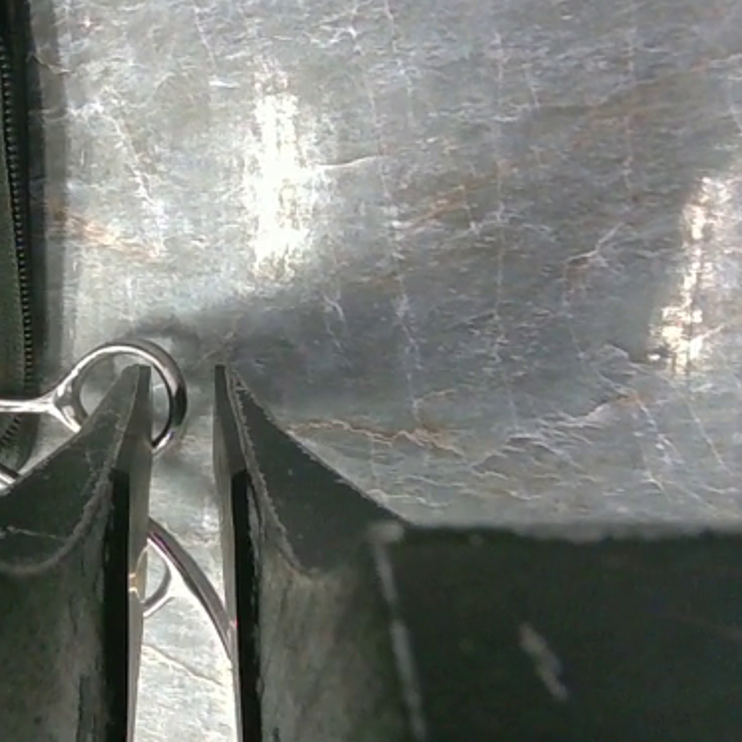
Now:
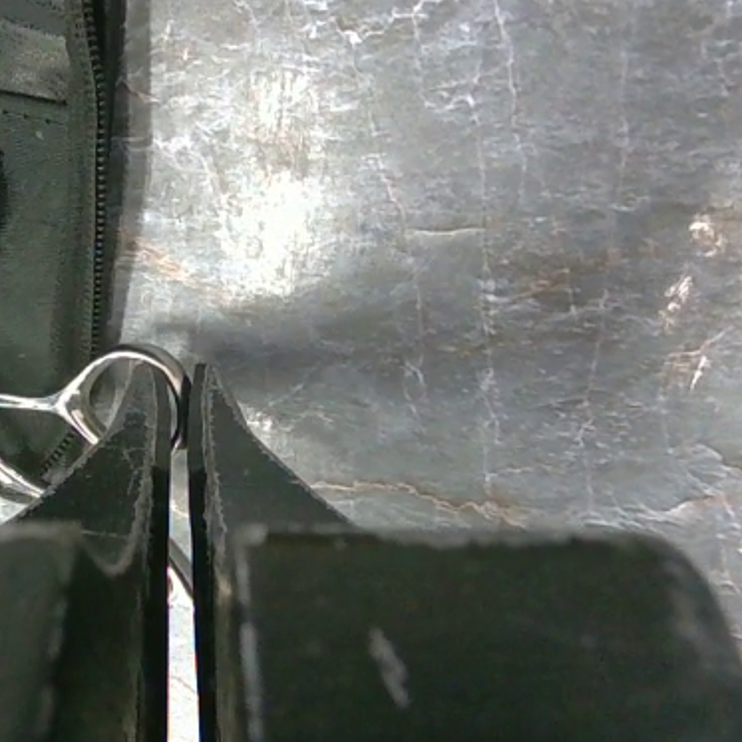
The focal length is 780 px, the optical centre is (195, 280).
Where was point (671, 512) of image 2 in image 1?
[589, 416]
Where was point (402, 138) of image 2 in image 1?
[294, 76]
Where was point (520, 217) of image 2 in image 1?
[412, 140]
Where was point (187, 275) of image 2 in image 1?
[114, 238]
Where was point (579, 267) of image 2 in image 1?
[473, 182]
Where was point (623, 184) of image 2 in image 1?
[503, 94]
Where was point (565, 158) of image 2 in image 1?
[447, 76]
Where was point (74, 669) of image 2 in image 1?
on the gripper
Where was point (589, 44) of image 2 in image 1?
out of view
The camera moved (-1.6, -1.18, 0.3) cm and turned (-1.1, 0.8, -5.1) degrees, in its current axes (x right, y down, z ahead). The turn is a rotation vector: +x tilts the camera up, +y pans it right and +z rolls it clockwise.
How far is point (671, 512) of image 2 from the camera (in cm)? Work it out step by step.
Same point in image 1: (589, 416)
Lens distortion: small
Corrected for the turn = (589, 416) rotated by (1.1, -0.8, 5.1) degrees = (561, 433)
Parallax in x = 561 - 671 = -110 px
Pixels from centre = 561 - 195 = 366 px
Depth = (focal length · move right - pixels from centre · move ahead) / parallax = (780 · (-1.6) - 366 · 0.3) / (-110) = (-1248 - 109.8) / (-110) = -1357.8 / (-110) = 12.3 cm
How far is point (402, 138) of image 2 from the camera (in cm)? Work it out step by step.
Same point in image 1: (294, 76)
Lens distortion: small
Corrected for the turn = (294, 76) rotated by (1.1, -0.8, 5.1) degrees = (302, 70)
Parallax in x = 302 - 402 = -100 px
Pixels from centre = 302 - 195 = 107 px
Depth = (focal length · move right - pixels from centre · move ahead) / parallax = (780 · (-1.6) - 107 · 0.3) / (-100) = (-1248 - 32.1) / (-100) = -1280.1 / (-100) = 12.8 cm
